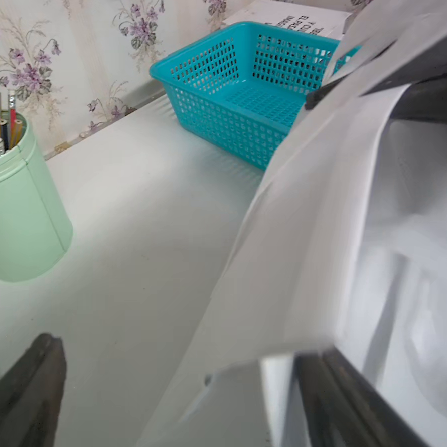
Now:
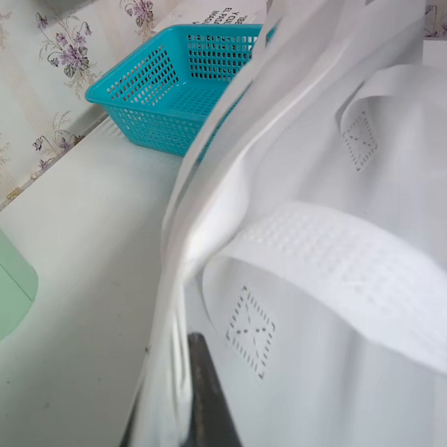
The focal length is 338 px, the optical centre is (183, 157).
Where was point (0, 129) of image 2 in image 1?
[62, 83]
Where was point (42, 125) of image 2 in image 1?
[100, 88]
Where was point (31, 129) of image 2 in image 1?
[90, 90]
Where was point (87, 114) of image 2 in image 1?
[143, 88]
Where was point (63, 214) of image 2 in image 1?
[105, 178]
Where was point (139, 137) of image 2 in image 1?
[190, 122]
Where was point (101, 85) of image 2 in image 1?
[166, 64]
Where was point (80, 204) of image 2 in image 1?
[122, 173]
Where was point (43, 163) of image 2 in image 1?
[93, 125]
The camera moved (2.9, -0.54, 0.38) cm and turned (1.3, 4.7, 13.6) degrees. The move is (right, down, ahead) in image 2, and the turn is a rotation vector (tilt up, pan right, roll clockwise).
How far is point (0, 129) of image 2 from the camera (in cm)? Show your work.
Same point in image 1: (62, 83)
Lens distortion: small, but non-square pixels can throw off triangulation
Depth ~ 56.4 cm
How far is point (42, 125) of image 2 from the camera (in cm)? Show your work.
Same point in image 1: (100, 88)
Lens distortion: small, but non-square pixels can throw off triangulation
Depth ~ 62.4 cm
